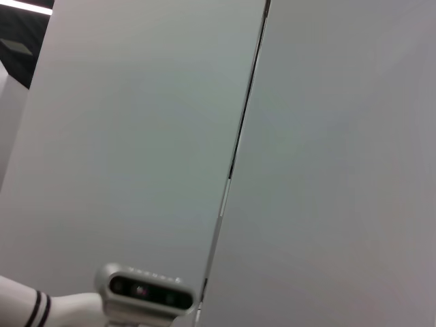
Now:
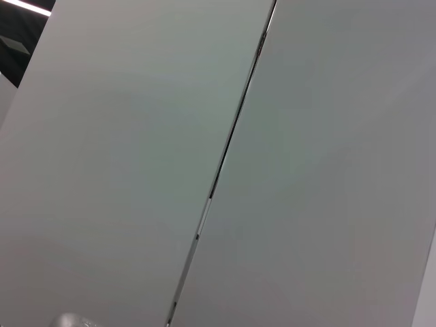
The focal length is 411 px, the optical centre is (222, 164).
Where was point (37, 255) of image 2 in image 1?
[72, 236]
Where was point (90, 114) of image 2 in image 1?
[106, 94]
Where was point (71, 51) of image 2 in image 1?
[79, 34]
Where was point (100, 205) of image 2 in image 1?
[126, 182]
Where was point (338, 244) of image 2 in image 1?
[363, 197]
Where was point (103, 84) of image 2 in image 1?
[114, 64]
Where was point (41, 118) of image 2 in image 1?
[58, 104]
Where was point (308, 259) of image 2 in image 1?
[335, 214]
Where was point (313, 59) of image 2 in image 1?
[321, 15]
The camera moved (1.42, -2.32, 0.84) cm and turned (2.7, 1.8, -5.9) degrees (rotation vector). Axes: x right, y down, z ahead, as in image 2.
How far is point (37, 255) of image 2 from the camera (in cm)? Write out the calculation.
Same point in image 1: (72, 236)
Lens distortion: small
Corrected for the turn = (72, 236) rotated by (-2.7, -1.8, 5.9) degrees = (48, 240)
Parallax in y = 240 - 255 = -15 px
Pixels from centre = 240 - 164 = 76 px
Depth = (focal length · move down - pixels from centre · move ahead) / parallax = (411 · (-2.32) - 76 · 0.84) / (-15) = (-953.52 - 63.84) / (-15) = -1017.36 / (-15) = 67.8 cm
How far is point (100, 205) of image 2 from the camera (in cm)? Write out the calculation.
Same point in image 1: (126, 182)
Lens distortion: small
Corrected for the turn = (126, 182) rotated by (-2.7, -1.8, 5.9) degrees = (110, 191)
Parallax in y = 191 - 205 = -14 px
Pixels from centre = 191 - 164 = 27 px
Depth = (focal length · move down - pixels from centre · move ahead) / parallax = (411 · (-2.32) - 27 · 0.84) / (-14) = (-953.52 - 22.68) / (-14) = -976.2 / (-14) = 69.7 cm
